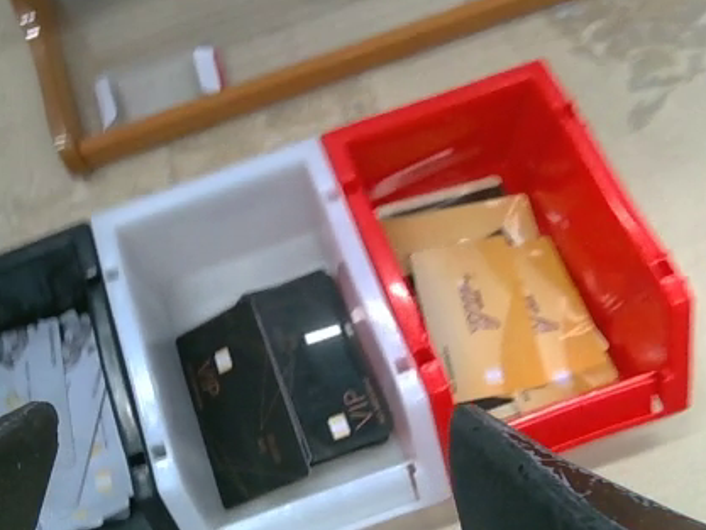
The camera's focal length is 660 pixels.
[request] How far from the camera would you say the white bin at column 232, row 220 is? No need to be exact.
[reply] About 14 inches
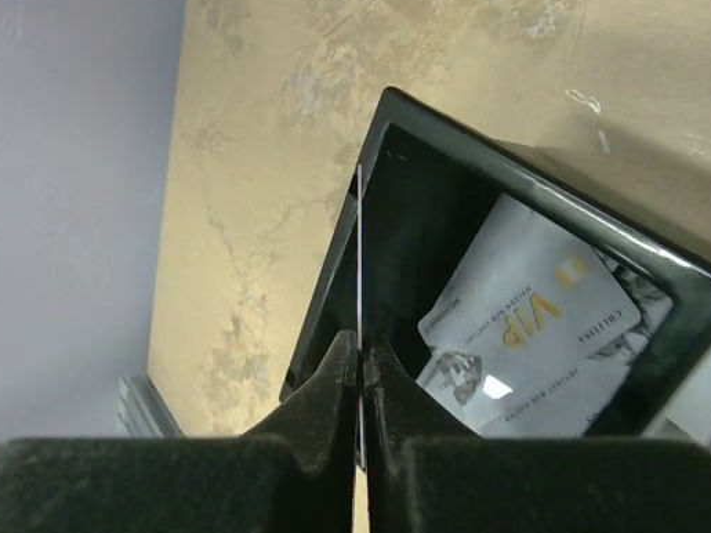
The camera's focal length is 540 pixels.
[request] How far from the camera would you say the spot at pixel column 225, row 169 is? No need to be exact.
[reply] About 17 inches
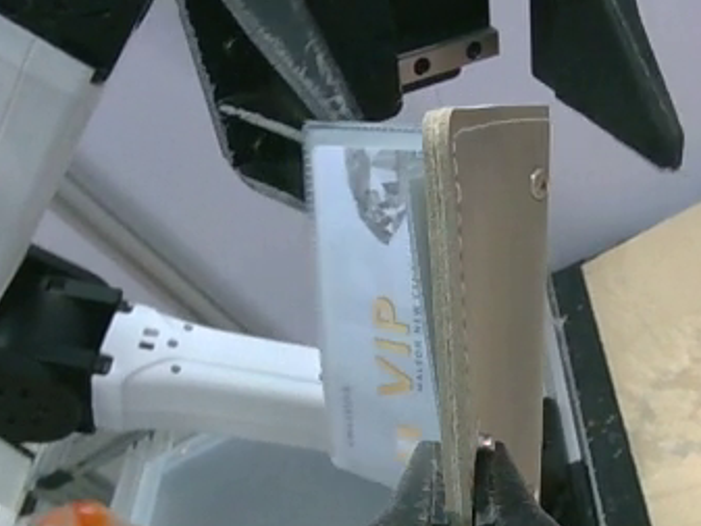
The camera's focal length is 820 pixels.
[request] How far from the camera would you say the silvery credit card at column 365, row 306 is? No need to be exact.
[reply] About 8 inches
